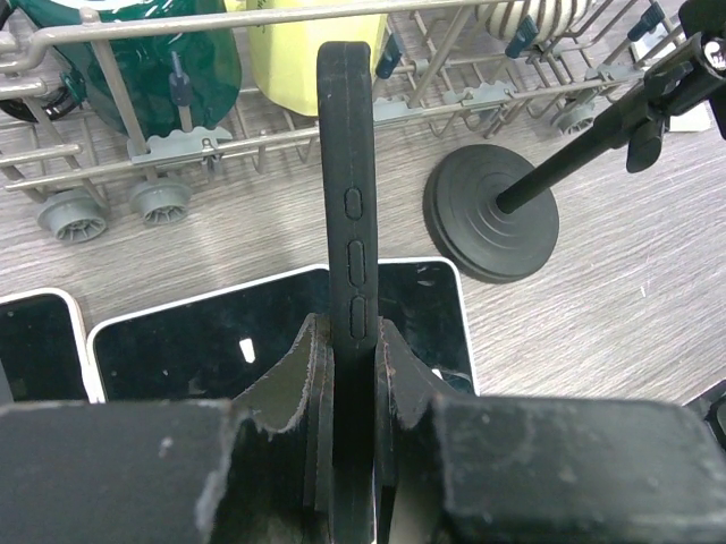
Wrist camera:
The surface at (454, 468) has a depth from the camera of 3.6 cm.
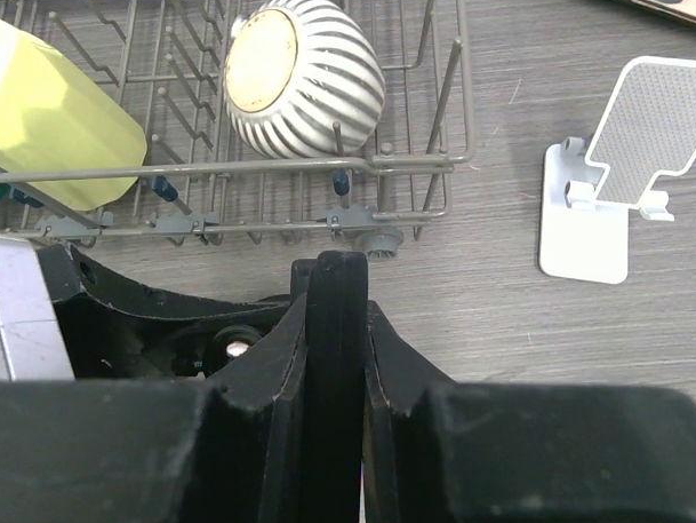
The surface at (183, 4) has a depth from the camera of 40.5 cm.
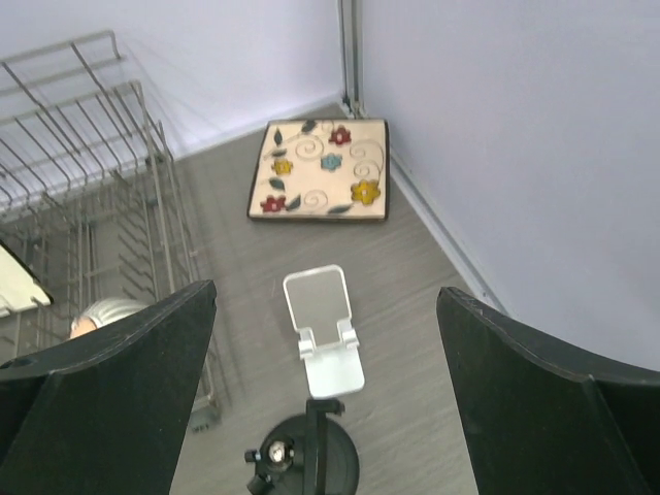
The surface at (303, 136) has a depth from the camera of 68.7 cm.
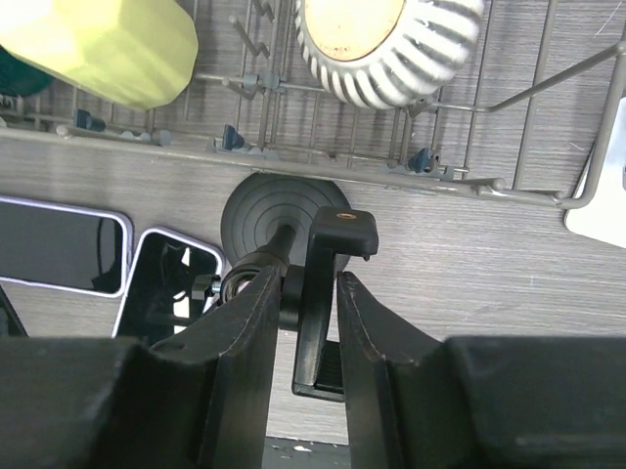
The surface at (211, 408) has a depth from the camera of 5.6 cm.
